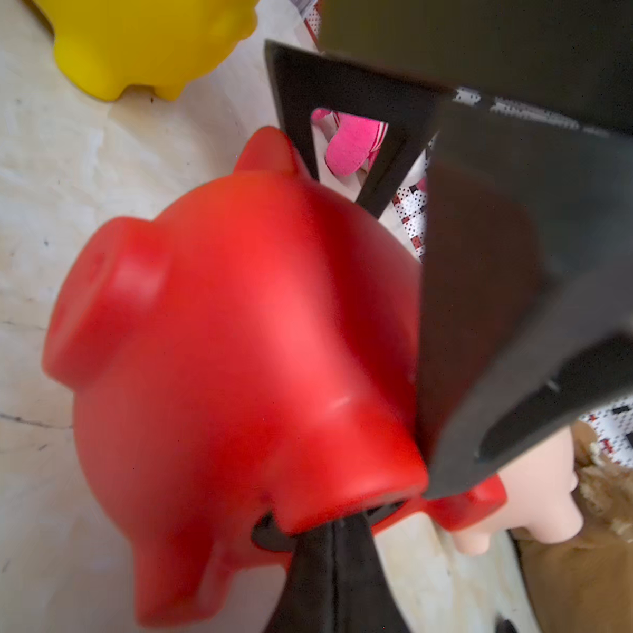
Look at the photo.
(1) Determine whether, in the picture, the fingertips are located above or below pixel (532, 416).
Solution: Below.
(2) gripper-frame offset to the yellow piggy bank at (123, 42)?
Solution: Left by 90 millimetres / up by 116 millimetres / forward by 120 millimetres.
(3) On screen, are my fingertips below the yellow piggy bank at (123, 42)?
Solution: Yes.
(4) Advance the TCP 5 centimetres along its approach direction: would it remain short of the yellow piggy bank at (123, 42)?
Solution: Yes.
